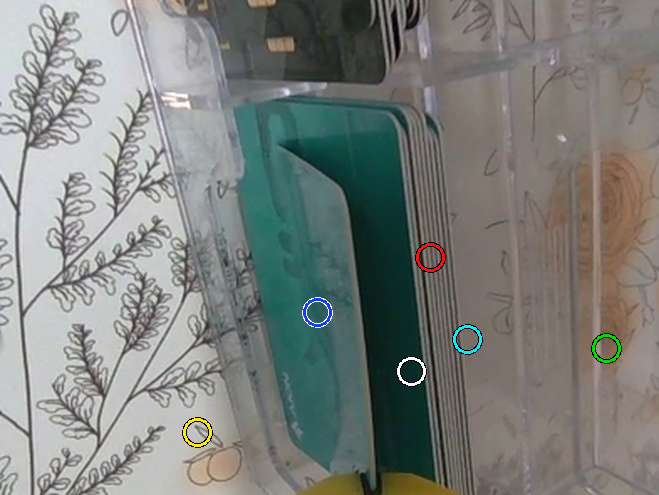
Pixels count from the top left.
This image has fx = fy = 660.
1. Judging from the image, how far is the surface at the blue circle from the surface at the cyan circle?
74 millimeters
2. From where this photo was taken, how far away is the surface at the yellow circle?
156 millimeters
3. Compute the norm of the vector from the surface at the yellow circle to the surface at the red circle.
84 millimeters
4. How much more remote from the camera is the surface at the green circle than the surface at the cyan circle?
29 millimeters
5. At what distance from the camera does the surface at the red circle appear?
100 millimeters
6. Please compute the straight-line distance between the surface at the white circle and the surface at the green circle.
132 millimeters
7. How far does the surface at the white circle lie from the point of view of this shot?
108 millimeters
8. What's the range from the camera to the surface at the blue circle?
123 millimeters
